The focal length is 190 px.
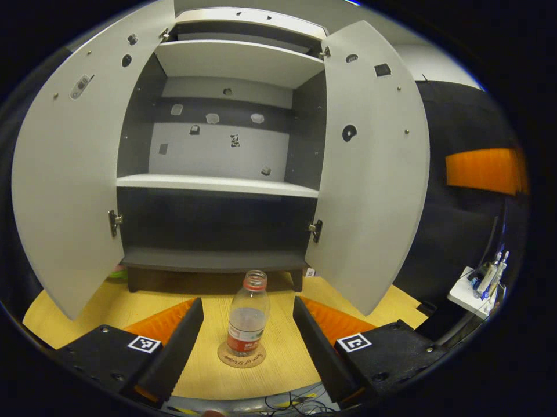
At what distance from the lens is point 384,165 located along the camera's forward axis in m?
0.263

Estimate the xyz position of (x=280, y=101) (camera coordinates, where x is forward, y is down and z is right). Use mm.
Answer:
(619, -476, 27)

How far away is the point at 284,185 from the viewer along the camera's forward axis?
51.6 cm

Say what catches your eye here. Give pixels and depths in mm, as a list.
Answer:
- wooden floor (156,301): 319 mm
- open cabinet (220,185): 357 mm
- upright bottle (246,321): 213 mm

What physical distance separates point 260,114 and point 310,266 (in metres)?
0.600

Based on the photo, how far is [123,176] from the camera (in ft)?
1.017

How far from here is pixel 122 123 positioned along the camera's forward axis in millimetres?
237

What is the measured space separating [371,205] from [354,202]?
43mm

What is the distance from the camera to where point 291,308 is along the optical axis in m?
0.411

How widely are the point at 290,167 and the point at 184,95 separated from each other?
1.646 feet

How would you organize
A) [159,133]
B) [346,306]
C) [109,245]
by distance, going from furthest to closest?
[159,133] > [346,306] > [109,245]

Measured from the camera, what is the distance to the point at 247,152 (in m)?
0.632

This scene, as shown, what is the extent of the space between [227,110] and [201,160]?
0.229 metres

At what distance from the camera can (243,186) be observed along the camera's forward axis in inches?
14.72

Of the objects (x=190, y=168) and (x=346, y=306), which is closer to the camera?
(x=346, y=306)

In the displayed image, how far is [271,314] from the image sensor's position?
1.241 feet

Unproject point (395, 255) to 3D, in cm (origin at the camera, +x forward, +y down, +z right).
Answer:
(23.2, 7.8, 18.0)
